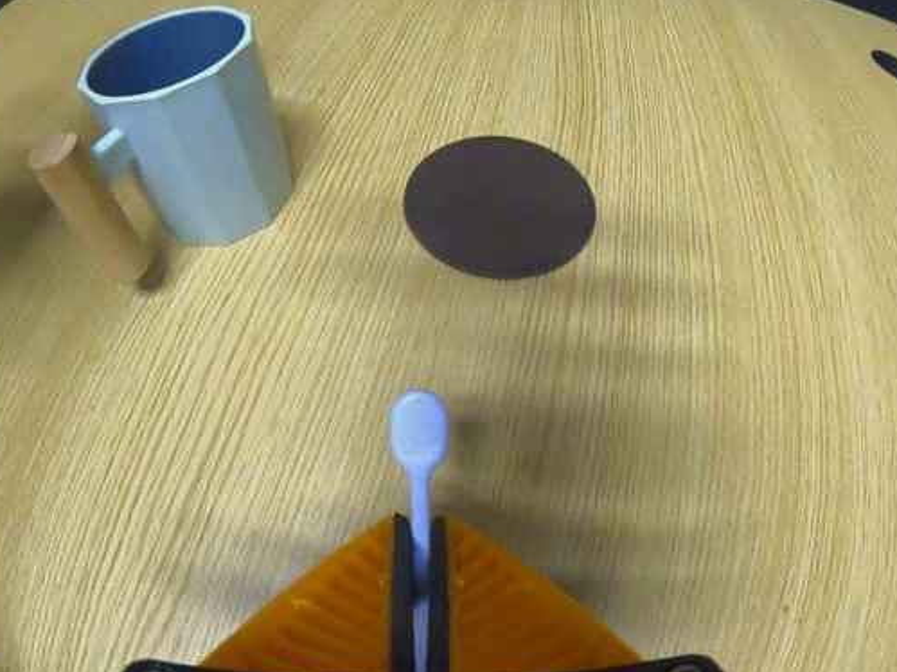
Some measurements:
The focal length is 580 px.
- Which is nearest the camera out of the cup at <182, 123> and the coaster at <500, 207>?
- The cup is closer.
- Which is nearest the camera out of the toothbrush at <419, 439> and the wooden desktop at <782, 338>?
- The toothbrush is closer.
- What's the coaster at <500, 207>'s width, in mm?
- I'd estimate 88 millimeters.
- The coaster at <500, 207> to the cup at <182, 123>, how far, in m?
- approx 0.142 meters
